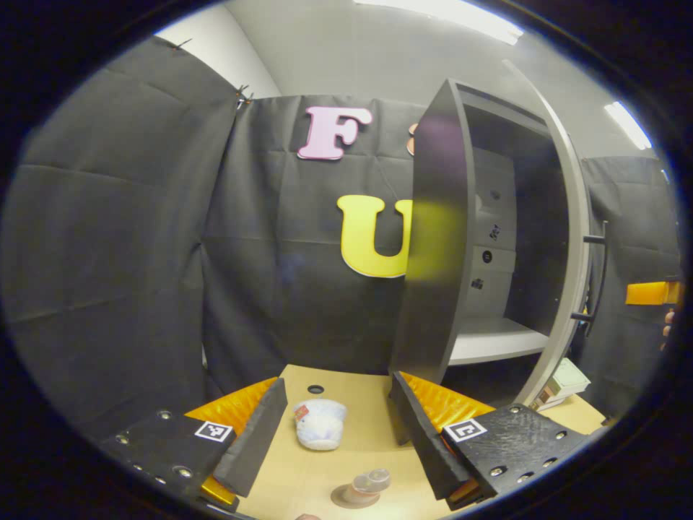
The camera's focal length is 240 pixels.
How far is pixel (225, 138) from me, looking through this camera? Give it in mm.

Seen from the camera, pixel (225, 138) lies at a depth of 785 mm.

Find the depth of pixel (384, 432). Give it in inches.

From the viewpoint of this photo, pixel (384, 432) is 18.3 in away.

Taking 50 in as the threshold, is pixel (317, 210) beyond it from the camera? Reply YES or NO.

NO

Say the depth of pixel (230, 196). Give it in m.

In this image, the depth of pixel (230, 196) is roughly 0.784 m.

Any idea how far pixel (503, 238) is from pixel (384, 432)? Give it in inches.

A string stretched from pixel (503, 238) to pixel (384, 432) would measure 29.9 in.

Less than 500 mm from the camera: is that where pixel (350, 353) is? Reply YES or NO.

NO

